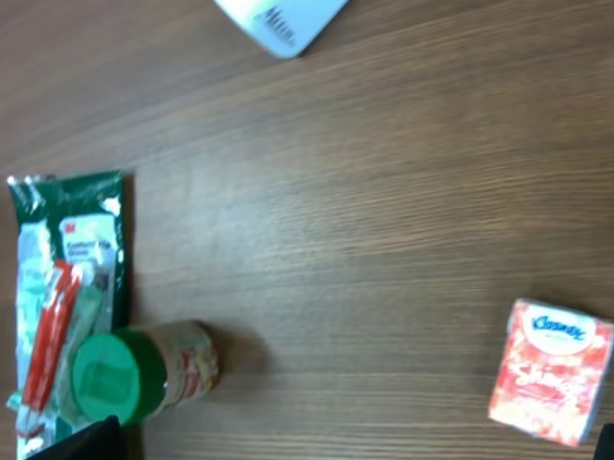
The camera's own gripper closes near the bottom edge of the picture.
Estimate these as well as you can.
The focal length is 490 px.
end effector to the bottle at (143, 369) axial (inches) = 7.5
gripper approach offset of the orange Kleenex tissue pack (inches) = 6.2
the orange Kleenex tissue pack lateral offset from jaws (inches; use signs: + is right) = +4.4
the bottle at (143, 369) side relative to gripper (left/right) = left
